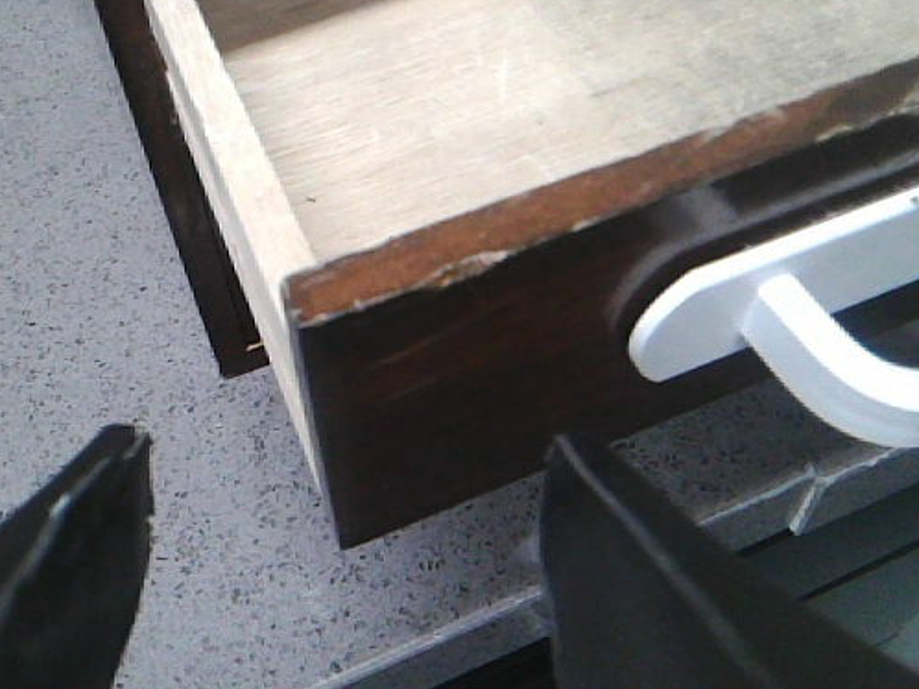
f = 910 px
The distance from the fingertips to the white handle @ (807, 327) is eight centimetres.
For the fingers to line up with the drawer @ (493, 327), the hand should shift two centimetres to the right.
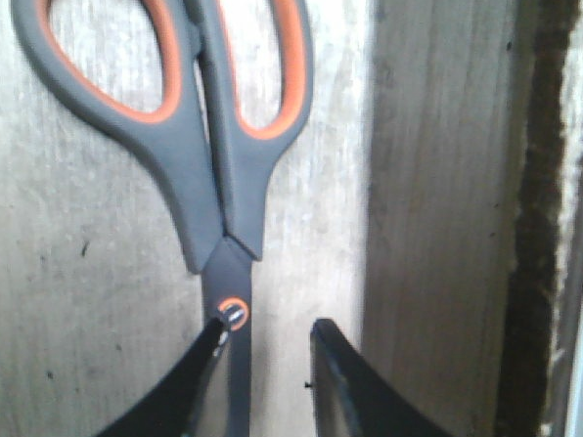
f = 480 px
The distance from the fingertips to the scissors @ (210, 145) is seven centimetres.
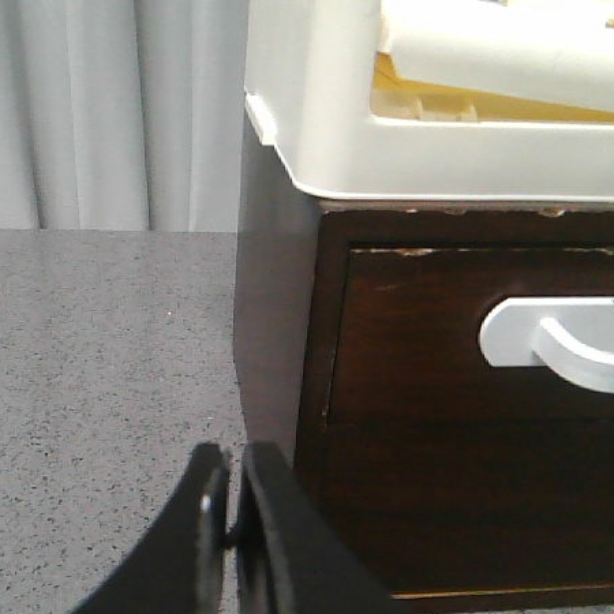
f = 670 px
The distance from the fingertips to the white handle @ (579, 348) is eighteen centimetres.
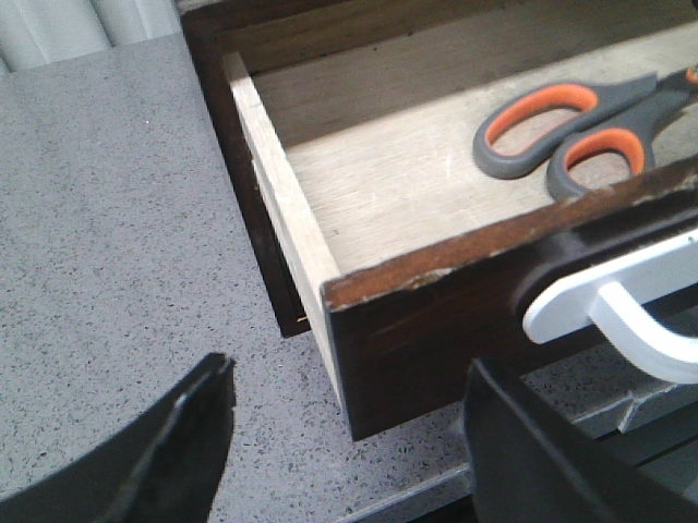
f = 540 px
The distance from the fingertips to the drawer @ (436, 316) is three centimetres.
